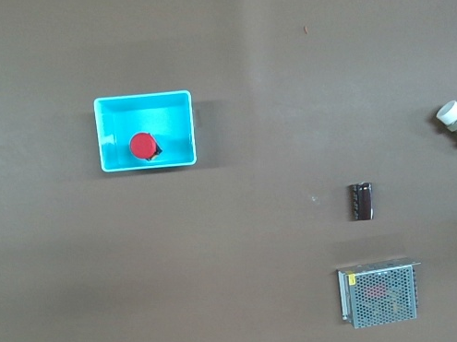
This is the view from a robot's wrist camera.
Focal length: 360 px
The red button at (142, 145) lies at roughly 52.6 cm from the camera.
The red button at (142, 145) is roughly 3.9 cm across.
